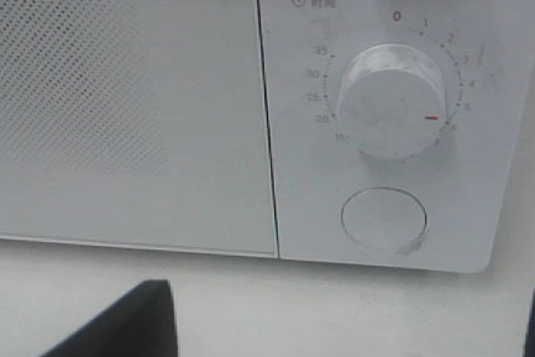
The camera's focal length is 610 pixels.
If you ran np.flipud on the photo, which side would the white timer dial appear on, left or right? Right.
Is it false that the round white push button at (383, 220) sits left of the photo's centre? Yes.
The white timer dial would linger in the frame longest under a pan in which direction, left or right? Right.
